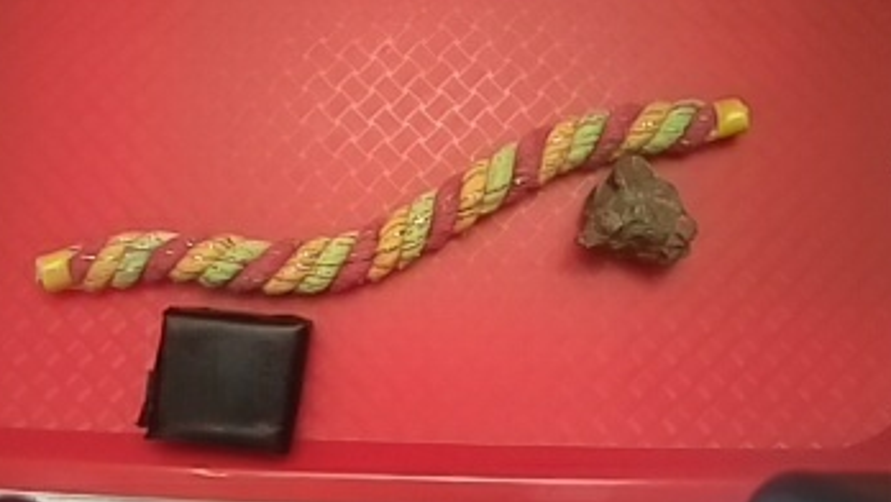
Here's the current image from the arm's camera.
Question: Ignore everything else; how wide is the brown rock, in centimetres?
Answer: About 3.6 cm.

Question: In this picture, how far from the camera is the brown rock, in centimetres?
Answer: About 27.3 cm.

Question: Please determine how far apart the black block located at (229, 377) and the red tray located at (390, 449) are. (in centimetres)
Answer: About 6.0 cm.

